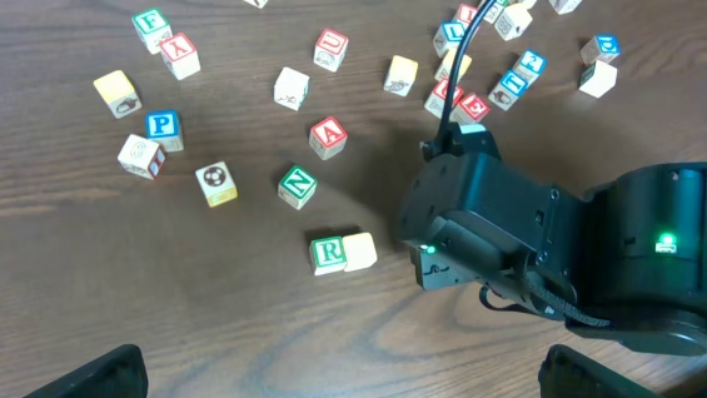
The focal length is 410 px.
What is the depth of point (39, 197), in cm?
39.0
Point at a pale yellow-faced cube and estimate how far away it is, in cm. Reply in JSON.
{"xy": [113, 85], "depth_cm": 40.7}
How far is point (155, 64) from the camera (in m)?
0.455
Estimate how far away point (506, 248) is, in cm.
21.4
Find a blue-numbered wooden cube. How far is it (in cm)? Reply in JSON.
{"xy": [163, 123], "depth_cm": 40.4}
